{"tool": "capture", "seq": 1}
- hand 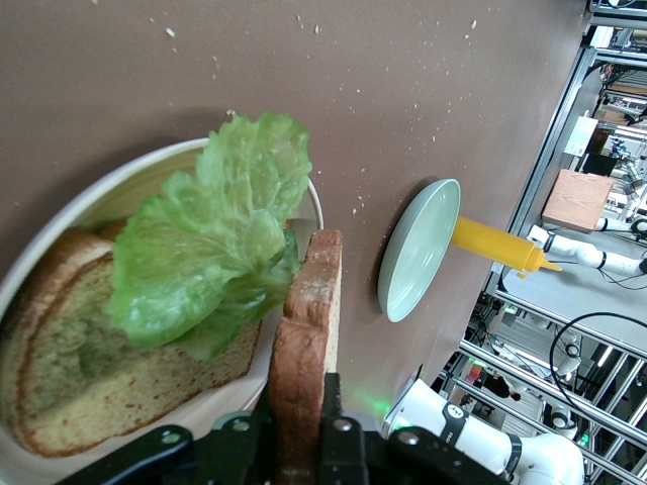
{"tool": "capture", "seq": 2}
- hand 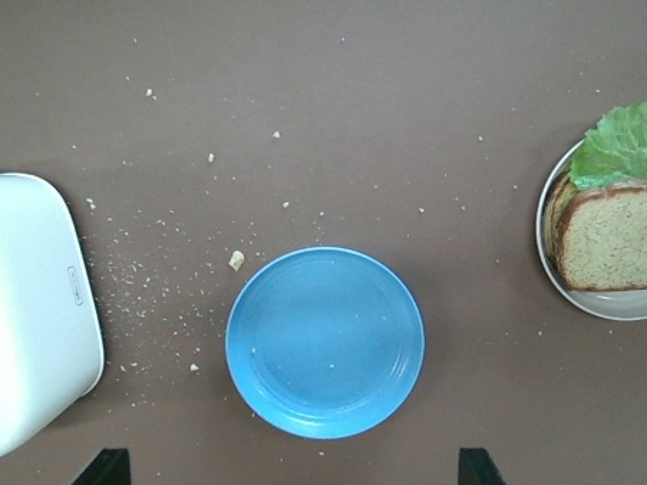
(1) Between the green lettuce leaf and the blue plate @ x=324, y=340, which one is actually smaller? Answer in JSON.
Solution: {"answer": "green lettuce leaf"}
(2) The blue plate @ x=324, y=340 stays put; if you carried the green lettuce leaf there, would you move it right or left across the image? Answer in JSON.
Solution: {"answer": "left"}
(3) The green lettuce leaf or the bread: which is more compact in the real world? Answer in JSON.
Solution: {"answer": "green lettuce leaf"}
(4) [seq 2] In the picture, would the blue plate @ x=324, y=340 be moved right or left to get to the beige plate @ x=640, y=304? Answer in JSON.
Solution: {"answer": "right"}
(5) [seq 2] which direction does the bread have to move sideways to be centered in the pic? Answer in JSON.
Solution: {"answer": "left"}
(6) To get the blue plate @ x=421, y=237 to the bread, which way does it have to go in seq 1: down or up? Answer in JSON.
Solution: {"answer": "down"}
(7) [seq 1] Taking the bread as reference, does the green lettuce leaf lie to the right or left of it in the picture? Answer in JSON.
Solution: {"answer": "right"}
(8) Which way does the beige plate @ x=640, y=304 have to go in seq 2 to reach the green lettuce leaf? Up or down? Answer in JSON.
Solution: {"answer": "up"}
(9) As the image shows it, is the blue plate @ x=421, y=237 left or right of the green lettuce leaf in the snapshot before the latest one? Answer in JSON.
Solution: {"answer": "right"}
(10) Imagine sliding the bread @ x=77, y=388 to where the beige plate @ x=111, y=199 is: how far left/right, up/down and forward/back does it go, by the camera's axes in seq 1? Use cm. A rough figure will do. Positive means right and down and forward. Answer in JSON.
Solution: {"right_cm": 1, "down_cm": -8, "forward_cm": 0}
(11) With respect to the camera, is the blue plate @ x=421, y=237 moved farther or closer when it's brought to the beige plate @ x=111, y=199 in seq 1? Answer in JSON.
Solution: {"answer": "closer"}
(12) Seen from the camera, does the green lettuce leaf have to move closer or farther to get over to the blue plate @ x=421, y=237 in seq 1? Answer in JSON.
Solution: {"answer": "farther"}
